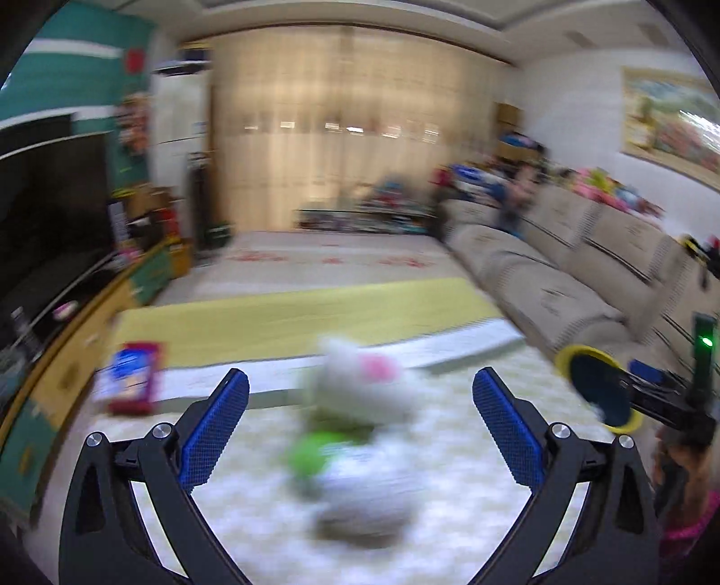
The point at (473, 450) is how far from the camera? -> 22.1 cm
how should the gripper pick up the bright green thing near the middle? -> wait for a sharper view, then close the jaws gently around its sides without knocking the white things next to it.
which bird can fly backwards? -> the hummingbird
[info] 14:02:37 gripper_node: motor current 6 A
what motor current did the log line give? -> the log gave a motor current of 6 A.
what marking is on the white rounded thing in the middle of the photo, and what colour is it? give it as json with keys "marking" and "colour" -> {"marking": "patch", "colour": "pink"}
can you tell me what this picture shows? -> a blurry wide-angle view of a living room with a gripper's two jaws in front of some white and green items, a tv on the left, a long sofa on the right and closed curtains at the back.
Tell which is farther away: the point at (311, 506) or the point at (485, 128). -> the point at (485, 128)
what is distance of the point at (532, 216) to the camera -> 185.5 cm
